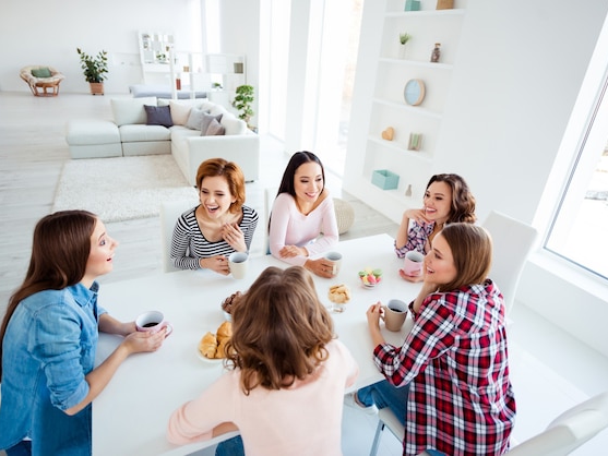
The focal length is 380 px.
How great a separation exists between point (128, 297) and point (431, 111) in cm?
294

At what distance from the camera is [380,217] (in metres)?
4.01

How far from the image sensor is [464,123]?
120 inches

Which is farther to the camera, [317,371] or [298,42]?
[298,42]

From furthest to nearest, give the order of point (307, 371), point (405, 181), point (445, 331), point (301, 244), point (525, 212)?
point (405, 181) → point (525, 212) → point (301, 244) → point (445, 331) → point (307, 371)

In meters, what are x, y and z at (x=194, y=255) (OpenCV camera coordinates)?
(-0.47, 0.12, 1.66)

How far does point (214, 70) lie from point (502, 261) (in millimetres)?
6807

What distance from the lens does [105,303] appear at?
52.6 inches

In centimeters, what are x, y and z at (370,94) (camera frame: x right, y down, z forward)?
(69, -139, 396)

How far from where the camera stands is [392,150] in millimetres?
4047

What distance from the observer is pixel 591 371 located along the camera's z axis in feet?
7.18

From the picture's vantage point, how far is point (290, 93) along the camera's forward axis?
18.8ft

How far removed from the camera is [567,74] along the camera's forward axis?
2.31m

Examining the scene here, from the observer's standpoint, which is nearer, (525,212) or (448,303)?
(448,303)

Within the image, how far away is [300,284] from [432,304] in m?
0.45

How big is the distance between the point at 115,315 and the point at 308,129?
474cm

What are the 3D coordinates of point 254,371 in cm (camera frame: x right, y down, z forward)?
(-10, 30, 80)

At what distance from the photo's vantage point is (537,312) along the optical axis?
2667 mm

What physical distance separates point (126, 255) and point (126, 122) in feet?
10.9

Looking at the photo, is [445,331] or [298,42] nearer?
[445,331]

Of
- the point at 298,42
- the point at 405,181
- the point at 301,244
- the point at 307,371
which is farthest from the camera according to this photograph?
the point at 298,42

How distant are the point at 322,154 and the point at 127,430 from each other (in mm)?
5034

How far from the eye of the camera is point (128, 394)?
1.00 meters
